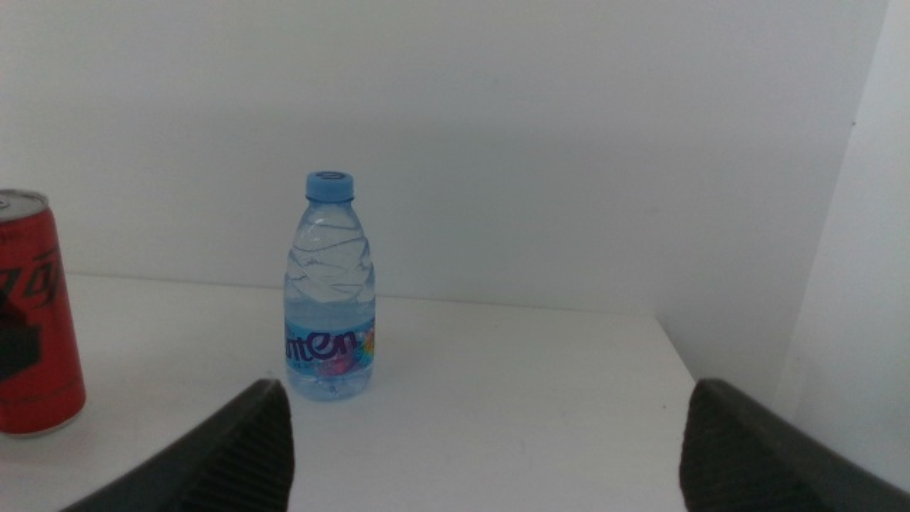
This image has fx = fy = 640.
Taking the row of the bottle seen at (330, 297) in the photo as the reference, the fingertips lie below it.
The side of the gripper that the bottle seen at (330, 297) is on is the left.
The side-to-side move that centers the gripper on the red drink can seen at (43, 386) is 0.266 m left.
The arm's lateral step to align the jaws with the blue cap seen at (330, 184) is 0.092 m left.
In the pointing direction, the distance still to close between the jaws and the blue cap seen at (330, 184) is 0.322 m.
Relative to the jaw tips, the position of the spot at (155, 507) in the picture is lower.
